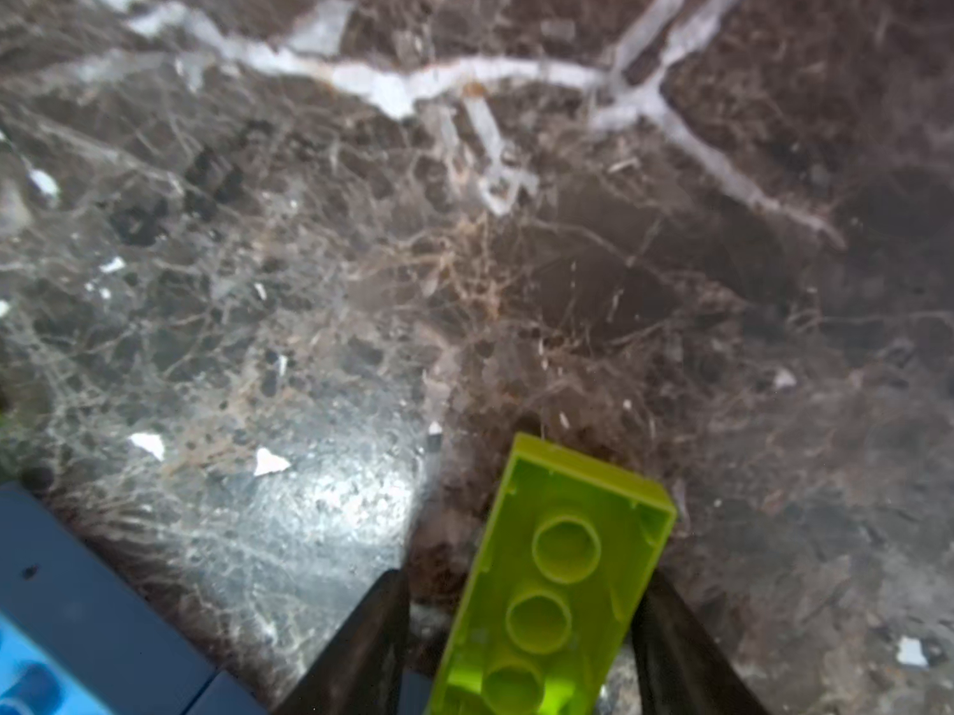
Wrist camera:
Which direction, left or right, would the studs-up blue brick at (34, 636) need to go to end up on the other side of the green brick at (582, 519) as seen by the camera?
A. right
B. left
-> A.
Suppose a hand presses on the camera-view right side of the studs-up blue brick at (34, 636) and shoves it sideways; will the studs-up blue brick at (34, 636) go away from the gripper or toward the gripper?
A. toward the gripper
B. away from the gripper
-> B.
